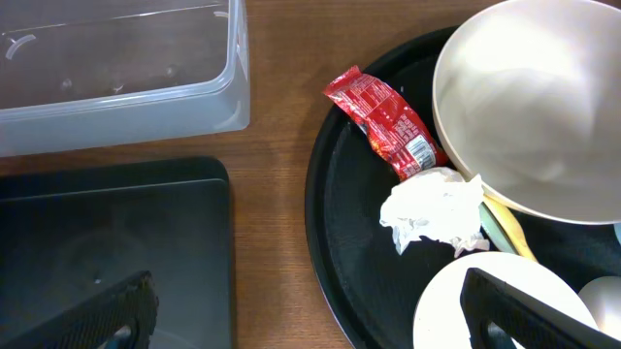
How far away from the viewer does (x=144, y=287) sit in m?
0.09

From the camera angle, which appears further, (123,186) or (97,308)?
(123,186)

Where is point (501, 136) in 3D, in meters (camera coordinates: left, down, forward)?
(-0.177, -0.036, 0.293)

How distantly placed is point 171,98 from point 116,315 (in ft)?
0.59

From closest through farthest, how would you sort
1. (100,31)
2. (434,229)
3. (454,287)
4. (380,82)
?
(454,287) < (434,229) < (380,82) < (100,31)

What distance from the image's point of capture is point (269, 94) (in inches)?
12.86

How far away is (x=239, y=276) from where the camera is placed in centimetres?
27.4

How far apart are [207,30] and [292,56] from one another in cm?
10.5

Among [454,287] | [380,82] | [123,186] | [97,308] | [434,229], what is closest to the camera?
[97,308]

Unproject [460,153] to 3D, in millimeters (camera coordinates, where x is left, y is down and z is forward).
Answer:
(-135, -19, 286)

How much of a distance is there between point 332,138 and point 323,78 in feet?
0.26

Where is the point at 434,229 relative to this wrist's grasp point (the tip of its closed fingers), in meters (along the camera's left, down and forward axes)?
(-0.097, 0.009, 0.152)

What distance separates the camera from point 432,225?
24.7 cm

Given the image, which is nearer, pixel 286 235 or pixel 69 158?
pixel 286 235

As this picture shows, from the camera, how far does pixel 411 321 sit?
0.830 ft

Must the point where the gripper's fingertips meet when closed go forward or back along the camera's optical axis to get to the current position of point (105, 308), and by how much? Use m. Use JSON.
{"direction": "back", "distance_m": 0.023}

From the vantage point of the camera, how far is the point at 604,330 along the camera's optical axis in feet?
0.76

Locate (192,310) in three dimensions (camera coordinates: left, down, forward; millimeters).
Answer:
(101, 116, 266)

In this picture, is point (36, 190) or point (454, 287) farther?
point (36, 190)

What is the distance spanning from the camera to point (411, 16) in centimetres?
34.5

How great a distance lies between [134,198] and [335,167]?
0.633 feet

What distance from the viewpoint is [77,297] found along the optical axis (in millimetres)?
275

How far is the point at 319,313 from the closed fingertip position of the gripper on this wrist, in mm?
185

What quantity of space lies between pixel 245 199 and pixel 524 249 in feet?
0.79

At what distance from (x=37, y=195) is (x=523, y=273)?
427mm

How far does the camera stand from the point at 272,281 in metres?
0.27

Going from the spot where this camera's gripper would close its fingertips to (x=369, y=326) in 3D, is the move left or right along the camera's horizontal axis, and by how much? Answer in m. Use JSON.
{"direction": "right", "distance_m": 0.047}
